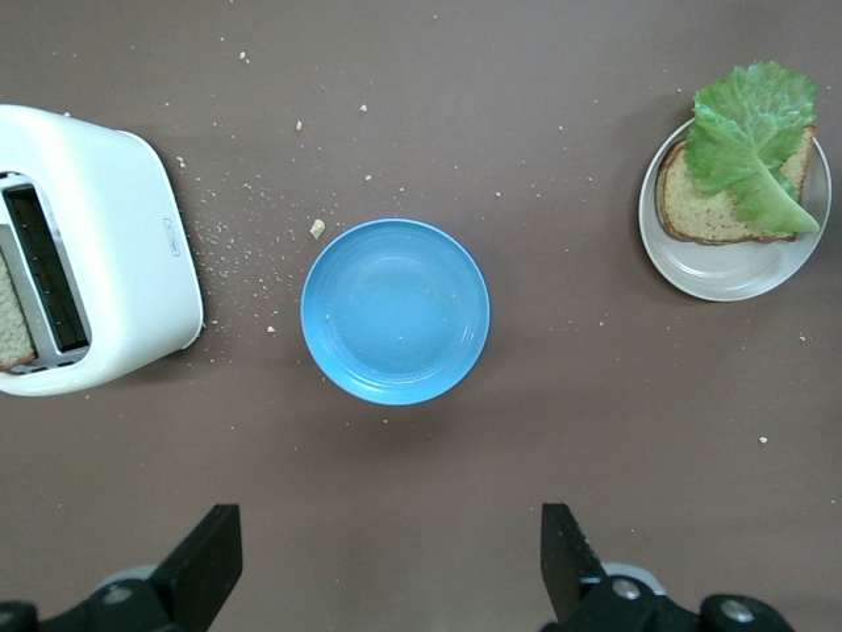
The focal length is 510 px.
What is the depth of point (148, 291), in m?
0.450
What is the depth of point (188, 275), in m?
0.523
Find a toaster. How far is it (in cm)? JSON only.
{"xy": [95, 250], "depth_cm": 39.2}
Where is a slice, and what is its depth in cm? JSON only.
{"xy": [693, 216], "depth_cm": 52.1}
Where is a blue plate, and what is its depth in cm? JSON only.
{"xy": [396, 315], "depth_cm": 55.5}
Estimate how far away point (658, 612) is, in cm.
9.7
